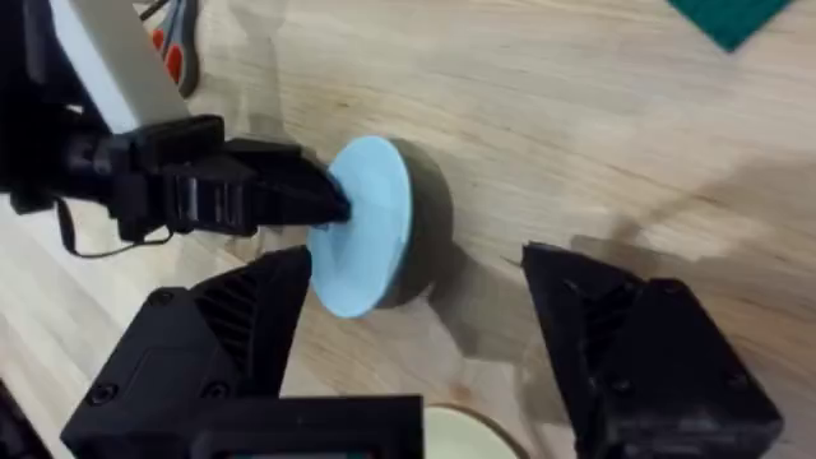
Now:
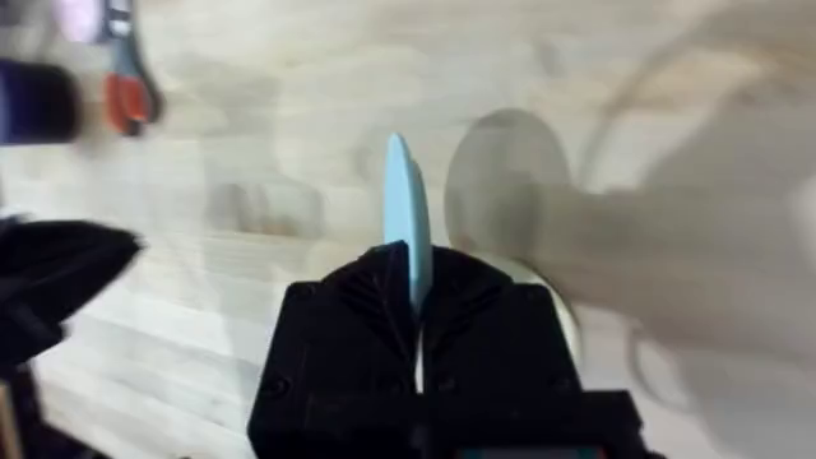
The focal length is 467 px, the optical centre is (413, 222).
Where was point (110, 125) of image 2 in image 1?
hidden
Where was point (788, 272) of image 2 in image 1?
out of view
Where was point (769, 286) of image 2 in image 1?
out of view
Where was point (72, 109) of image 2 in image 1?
hidden
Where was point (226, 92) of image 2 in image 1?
[266, 100]
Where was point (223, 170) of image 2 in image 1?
hidden
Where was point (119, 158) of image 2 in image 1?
hidden
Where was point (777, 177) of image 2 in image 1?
out of view
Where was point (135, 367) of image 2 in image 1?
[74, 329]
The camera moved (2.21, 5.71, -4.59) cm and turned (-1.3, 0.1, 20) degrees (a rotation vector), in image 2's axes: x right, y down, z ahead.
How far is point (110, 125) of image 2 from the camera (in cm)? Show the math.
Match in image 1: hidden, so can't triangulate
Depth ≈ 52.4 cm
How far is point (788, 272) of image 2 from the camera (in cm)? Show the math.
Match in image 1: out of view, so can't triangulate
Depth ≈ 23.5 cm
